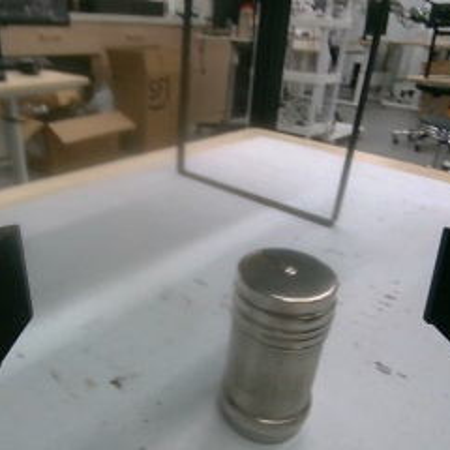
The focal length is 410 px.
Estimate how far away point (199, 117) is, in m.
3.17
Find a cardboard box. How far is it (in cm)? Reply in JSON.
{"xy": [145, 66], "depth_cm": 244.0}
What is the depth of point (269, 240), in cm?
35.3
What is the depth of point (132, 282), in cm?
28.9
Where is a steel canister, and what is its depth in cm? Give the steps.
Location: (285, 284)
Opposite edges: (231, 340), (318, 351)
Apparent span = sqrt((318 - 231)^2 + (351 - 340)^2) = 88 px
Physical span: about 3.5 cm
Distance from the camera = focal length * physical span / apparent span = 410 * 3.5 / 88 = 16.3 cm
